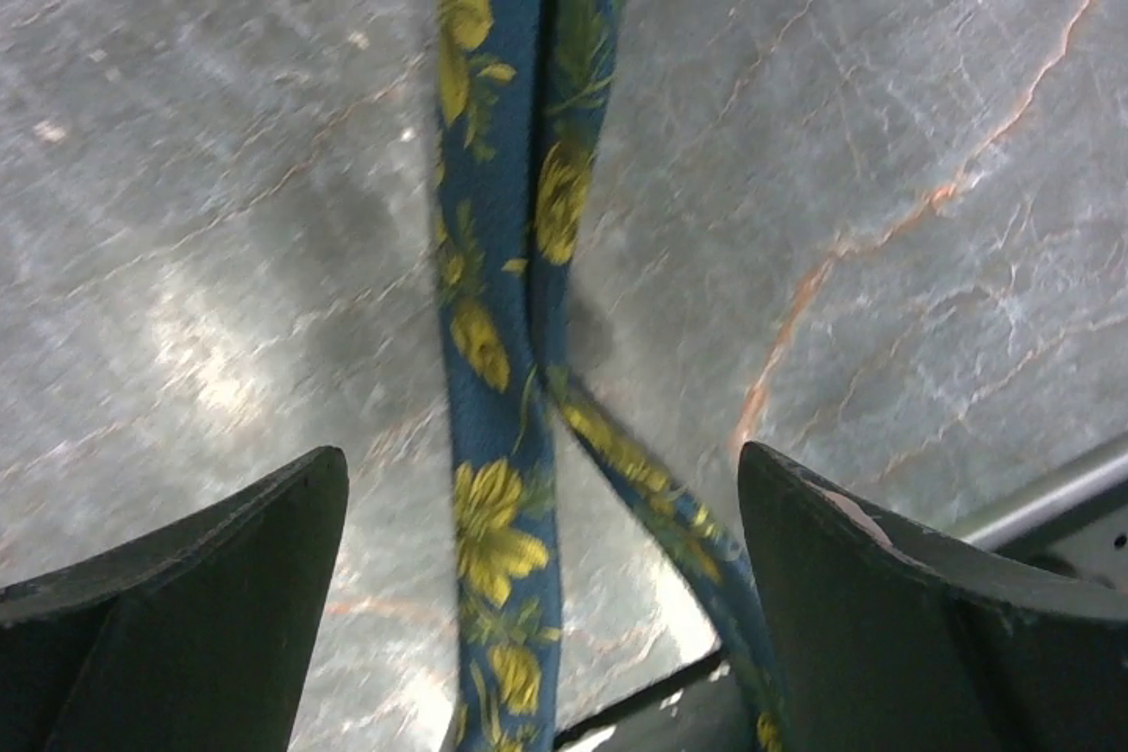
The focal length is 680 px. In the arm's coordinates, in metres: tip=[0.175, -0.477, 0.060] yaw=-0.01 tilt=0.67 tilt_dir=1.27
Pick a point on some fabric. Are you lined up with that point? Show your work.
Fabric: pixel (525, 47)
Where the gripper would land if lowered straight down: (508, 411)
Offset right in the image ≈ 0.005 m
Offset up in the image ≈ 0.093 m
Image right, in the arm's axes = (cos(yaw), sin(yaw)) = (cos(-0.01), sin(-0.01)) = (1.000, -0.010)
Image up, in the arm's axes = (-sin(yaw), cos(yaw)) = (0.010, 1.000)
Move = offset right × image right + offset up × image up = 0.005 × (1.000, -0.010) + 0.093 × (0.010, 1.000) = (0.006, 0.093) m
Target = tip + move = (0.175, -0.477) + (0.006, 0.093) = (0.181, -0.384) m
Length of the move = √(0.006² + 0.093²) = 0.093 m
Lined up (within 0.02 m)? 0.093 ≥ 0.02, so no
